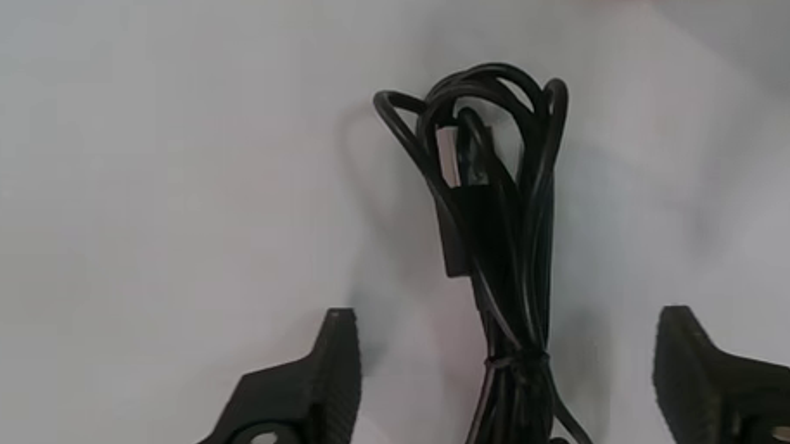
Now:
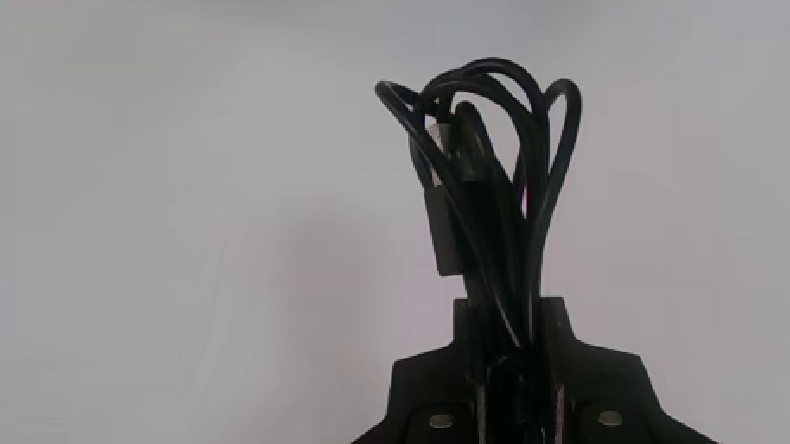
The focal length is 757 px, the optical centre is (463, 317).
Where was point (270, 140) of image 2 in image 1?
[783, 244]
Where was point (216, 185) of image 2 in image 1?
[712, 280]
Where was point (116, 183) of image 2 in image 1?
[611, 249]
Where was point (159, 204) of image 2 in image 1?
[647, 285]
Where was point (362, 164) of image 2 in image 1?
out of view
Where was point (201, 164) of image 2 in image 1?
[704, 251]
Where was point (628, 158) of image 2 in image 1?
out of view
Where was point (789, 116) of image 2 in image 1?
out of view
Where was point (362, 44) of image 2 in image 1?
out of view
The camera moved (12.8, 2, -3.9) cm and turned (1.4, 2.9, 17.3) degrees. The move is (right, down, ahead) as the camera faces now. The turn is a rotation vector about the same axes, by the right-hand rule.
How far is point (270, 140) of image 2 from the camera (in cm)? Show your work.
Match in image 1: (783, 244)
Lens distortion: small
Corrected for the turn = (783, 244) rotated by (-1.4, -2.9, -17.3) degrees = (706, 179)
Shift in x = 706 − 270 = 436 px
Pixels from centre = 706 − 463 = 243 px
Depth = (focal length × move right − pixels from centre × move ahead) ÷ shift = (757 × 12.8 − 243 × (-3.9)) ÷ 436 = (9689.6 − (-947.7)) ÷ 436 = 10637.3 ÷ 436 = 24.4 cm
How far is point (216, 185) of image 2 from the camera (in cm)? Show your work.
Match in image 1: (712, 280)
Lens distortion: small
Corrected for the turn = (712, 280) rotated by (-1.4, -2.9, -17.3) degrees = (651, 233)
Shift in x = 651 − 216 = 435 px
Pixels from centre = 651 − 463 = 188 px
Depth = (focal length × move right − pixels from centre × move ahead) ÷ shift = (757 × 12.8 − 188 × (-3.9)) ÷ 435 = (9689.6 − (-733.2)) ÷ 435 = 10422.8 ÷ 435 = 24.0 cm
